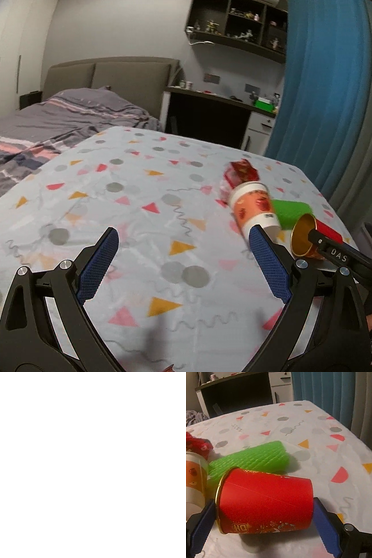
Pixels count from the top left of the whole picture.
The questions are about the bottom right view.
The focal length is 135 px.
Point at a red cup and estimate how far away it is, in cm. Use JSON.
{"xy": [266, 502], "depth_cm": 10.6}
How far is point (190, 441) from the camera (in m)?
0.201
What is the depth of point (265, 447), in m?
0.199
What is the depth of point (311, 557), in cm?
10.3
